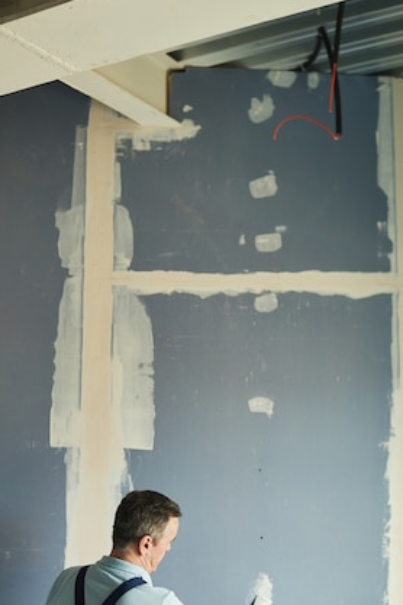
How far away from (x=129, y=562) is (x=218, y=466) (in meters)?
0.69

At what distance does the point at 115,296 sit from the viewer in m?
2.88

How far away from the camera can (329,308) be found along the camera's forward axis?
9.44 ft

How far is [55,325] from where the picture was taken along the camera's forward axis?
2874mm

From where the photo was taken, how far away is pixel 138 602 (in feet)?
6.64

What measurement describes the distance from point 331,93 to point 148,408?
1.31m

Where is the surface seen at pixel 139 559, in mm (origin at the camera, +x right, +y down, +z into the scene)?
(-166, 690, 2170)

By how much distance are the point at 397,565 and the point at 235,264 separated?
1175mm

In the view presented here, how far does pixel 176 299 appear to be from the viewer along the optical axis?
2.89m

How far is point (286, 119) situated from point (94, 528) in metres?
1.60

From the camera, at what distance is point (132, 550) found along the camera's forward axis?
217 cm

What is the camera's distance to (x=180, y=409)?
2.82 m

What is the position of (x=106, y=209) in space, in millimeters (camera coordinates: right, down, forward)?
(-337, -328, 2941)

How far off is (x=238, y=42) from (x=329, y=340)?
42.1 inches

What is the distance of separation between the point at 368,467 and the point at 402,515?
0.65 feet

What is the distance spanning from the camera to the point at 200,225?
2931mm

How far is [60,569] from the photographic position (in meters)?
2.73

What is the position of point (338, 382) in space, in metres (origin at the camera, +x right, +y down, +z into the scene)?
(0.48, 0.28, 2.84)
